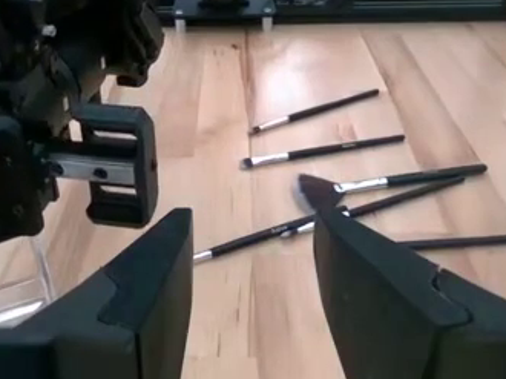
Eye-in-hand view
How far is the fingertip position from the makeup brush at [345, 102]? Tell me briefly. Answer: Looks like 38.7 cm.
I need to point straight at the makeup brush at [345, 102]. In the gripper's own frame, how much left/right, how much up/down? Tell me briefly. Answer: You'd move 11.7 cm right and 6.5 cm down.
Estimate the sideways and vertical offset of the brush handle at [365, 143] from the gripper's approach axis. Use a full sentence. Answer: It's 11.9 cm right and 8.4 cm down in the gripper's frame.
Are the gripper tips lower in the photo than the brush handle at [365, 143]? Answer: Yes.
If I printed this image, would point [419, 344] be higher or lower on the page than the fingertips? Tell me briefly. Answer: In the image, point [419, 344] appears lower than the fingertips.
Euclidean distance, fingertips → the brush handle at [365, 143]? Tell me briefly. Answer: I estimate 33.2 cm.
